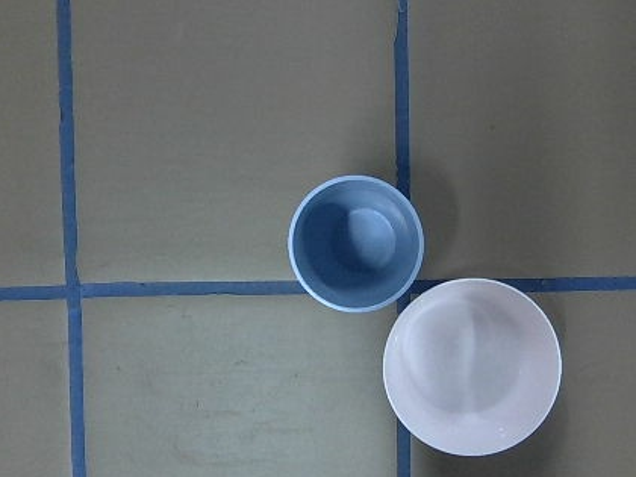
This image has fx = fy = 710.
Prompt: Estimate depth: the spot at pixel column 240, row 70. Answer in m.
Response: That's 0.512 metres.

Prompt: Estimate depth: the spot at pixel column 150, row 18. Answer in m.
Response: That's 0.515 metres.

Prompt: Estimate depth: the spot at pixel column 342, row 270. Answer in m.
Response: That's 0.512 metres.

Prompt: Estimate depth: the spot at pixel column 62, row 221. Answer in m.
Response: That's 0.531 metres.

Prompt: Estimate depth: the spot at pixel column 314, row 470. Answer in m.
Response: That's 0.523 metres.

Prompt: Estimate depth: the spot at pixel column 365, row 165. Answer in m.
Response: That's 0.509 metres.

